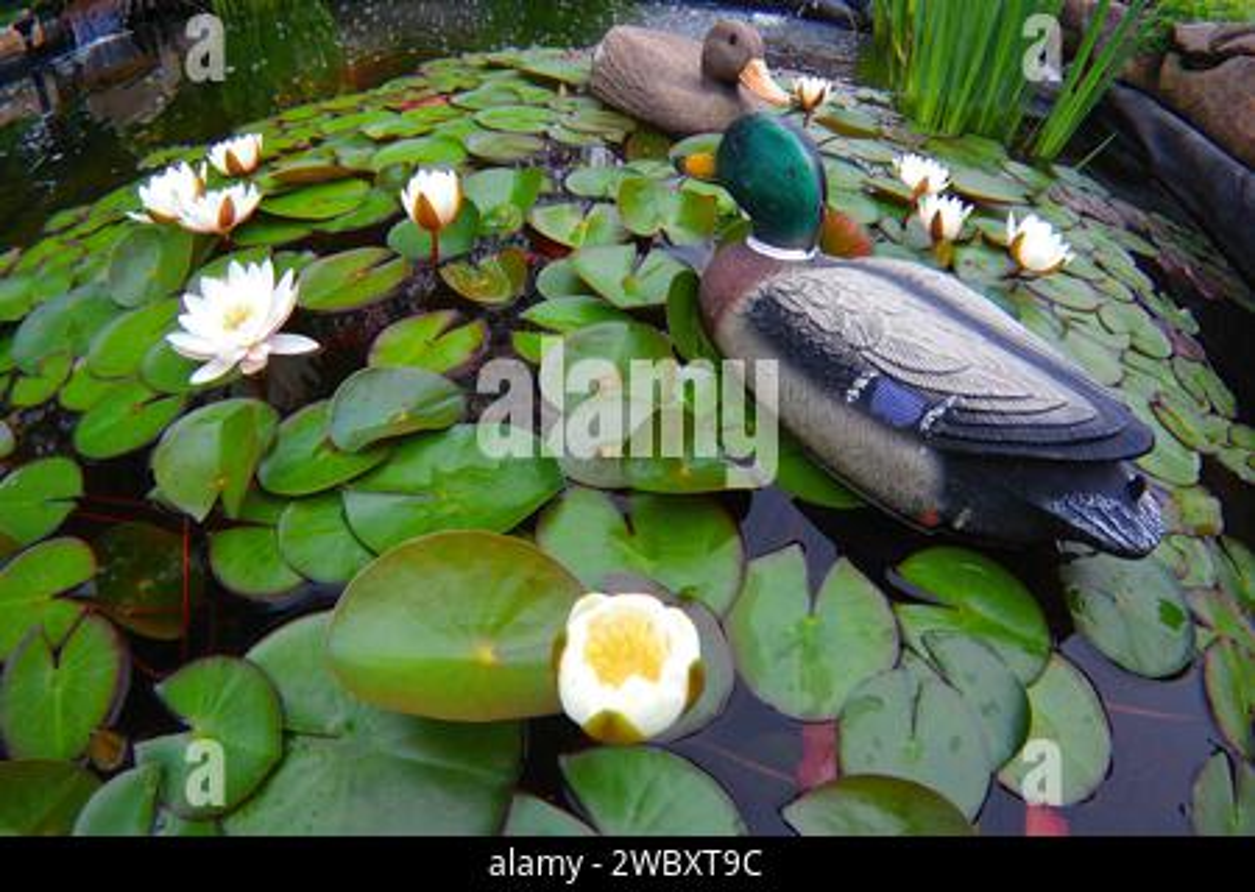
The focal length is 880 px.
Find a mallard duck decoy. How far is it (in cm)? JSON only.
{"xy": [918, 372], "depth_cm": 55.5}
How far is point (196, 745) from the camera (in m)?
0.48
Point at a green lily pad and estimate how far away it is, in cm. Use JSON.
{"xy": [369, 759], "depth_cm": 47.9}
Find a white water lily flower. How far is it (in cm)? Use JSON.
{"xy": [628, 667], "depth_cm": 43.5}
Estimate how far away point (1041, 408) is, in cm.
52.7
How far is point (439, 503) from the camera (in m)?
0.59
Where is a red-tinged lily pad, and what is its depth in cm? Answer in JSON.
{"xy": [455, 628], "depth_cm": 49.0}
